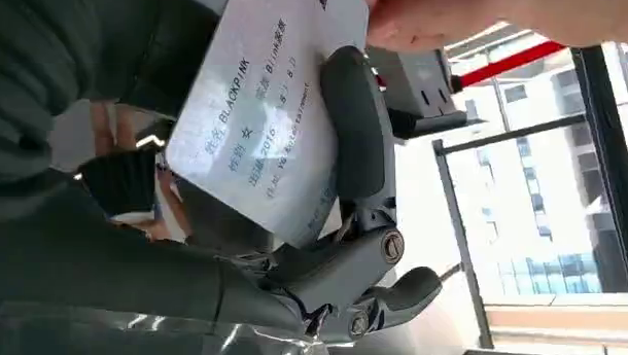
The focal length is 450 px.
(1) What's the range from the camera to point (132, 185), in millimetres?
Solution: 2960 mm
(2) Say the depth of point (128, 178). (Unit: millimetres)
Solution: 2953 mm
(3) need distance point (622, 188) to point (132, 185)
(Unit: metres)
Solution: 3.275 m
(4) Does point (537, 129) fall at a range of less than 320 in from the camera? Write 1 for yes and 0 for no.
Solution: 1
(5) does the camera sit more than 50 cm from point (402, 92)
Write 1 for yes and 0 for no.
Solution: 1
